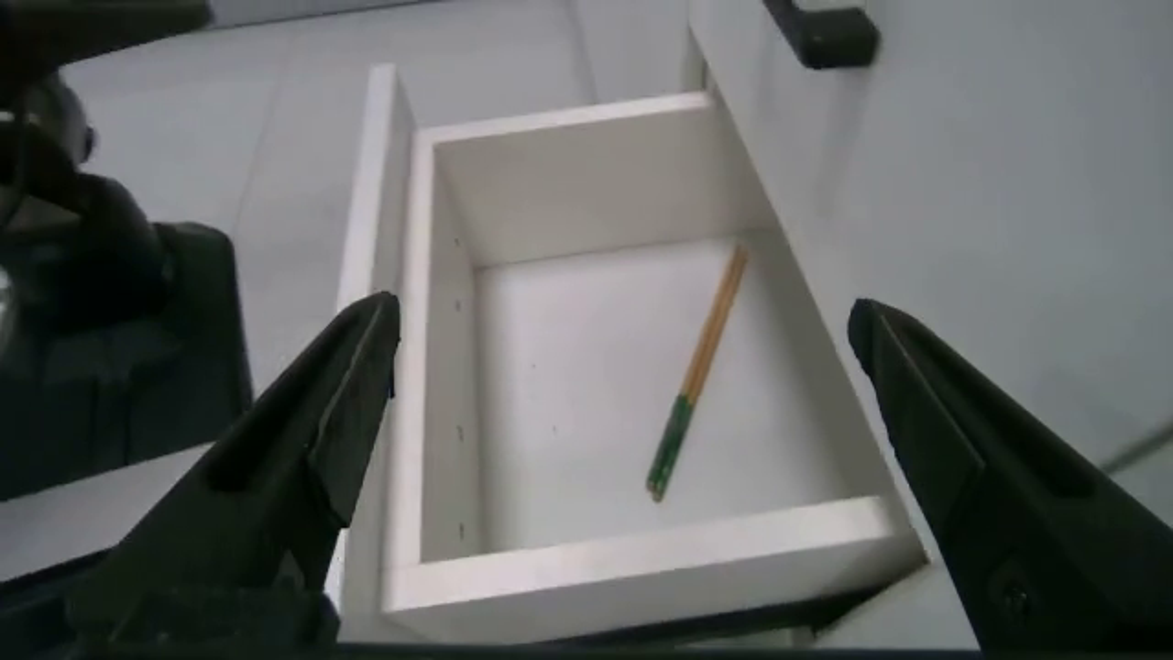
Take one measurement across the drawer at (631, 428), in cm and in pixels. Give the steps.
Actual size ≈ 34.6 cm
Endpoints: (627, 626), (640, 100)
Size in the image = √((640 − 627)² + (626 − 100)²) = 526 px
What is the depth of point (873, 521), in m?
0.254
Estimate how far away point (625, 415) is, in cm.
44.4
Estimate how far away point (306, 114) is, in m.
1.304
